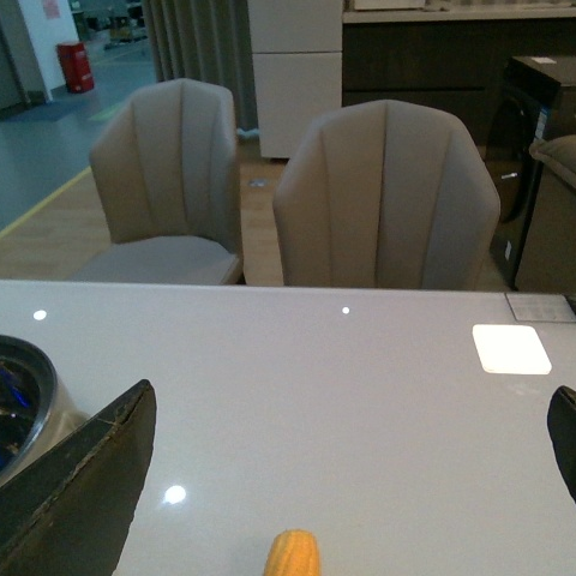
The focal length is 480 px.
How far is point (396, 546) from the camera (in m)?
0.428
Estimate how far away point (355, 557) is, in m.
0.418
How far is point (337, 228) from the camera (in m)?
1.101
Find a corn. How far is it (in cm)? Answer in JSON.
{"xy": [294, 557], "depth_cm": 36.9}
